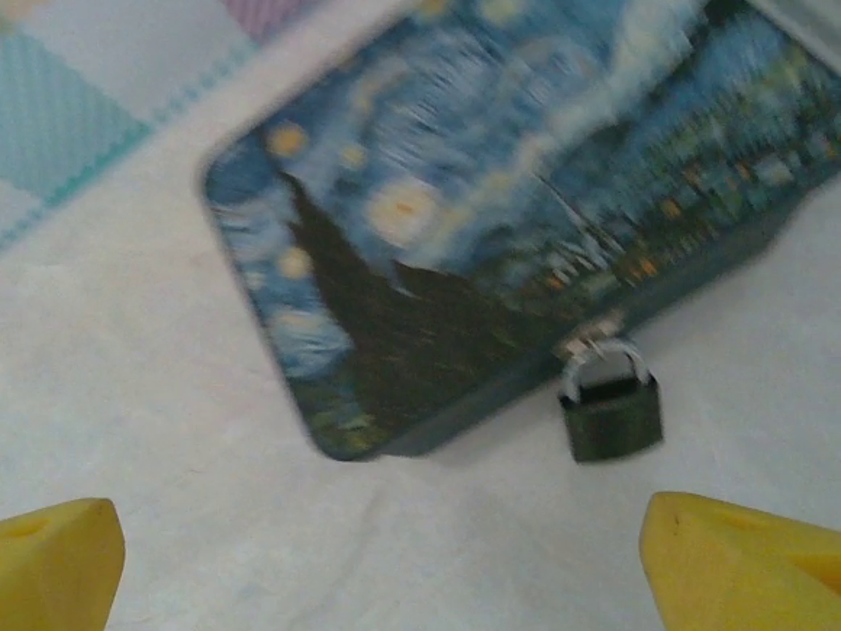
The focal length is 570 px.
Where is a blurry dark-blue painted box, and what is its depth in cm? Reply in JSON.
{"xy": [493, 179], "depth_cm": 17.1}
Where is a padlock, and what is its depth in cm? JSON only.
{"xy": [611, 414], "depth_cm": 18.7}
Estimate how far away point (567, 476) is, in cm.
21.2
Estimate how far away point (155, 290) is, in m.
0.31
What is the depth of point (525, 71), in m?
0.18
